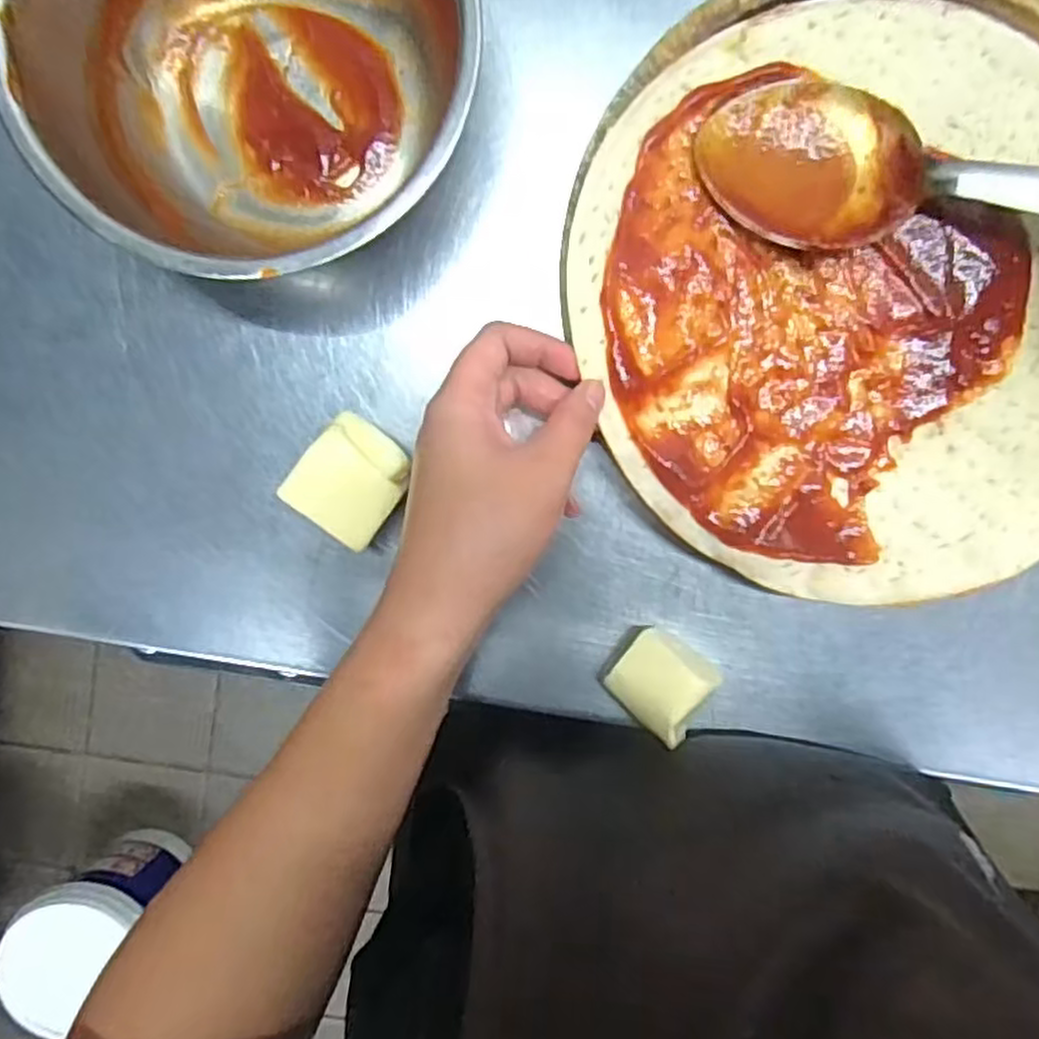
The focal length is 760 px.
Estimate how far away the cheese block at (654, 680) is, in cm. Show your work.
Endpoints: (620, 650), (698, 710)
Physical span ≈ 4.6 cm
Span in the image = √((698 − 620)² + (710 − 650)²) = 98 px
Depth = focal length × physical span / span in the image = 760 × 4.6 / 98 = 35.7 cm
